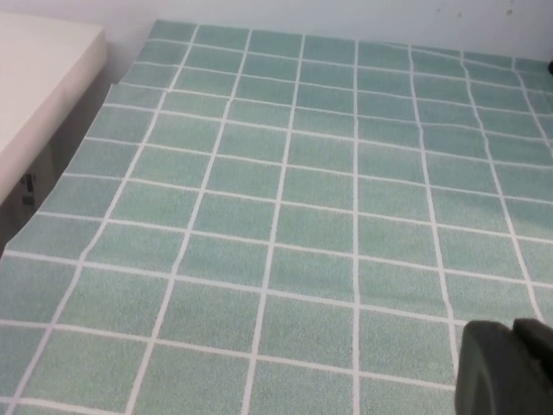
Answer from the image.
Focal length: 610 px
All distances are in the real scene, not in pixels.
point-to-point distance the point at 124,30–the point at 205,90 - 6.0 inches.
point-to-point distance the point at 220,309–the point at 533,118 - 12.4 inches.
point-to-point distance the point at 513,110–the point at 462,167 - 4.1 inches.
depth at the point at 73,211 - 13.8 inches.
